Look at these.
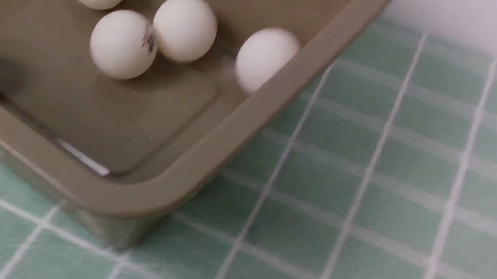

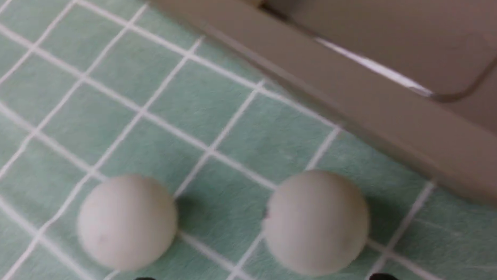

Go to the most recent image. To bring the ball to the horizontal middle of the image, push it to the right.
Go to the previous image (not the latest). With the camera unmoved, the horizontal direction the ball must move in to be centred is right.
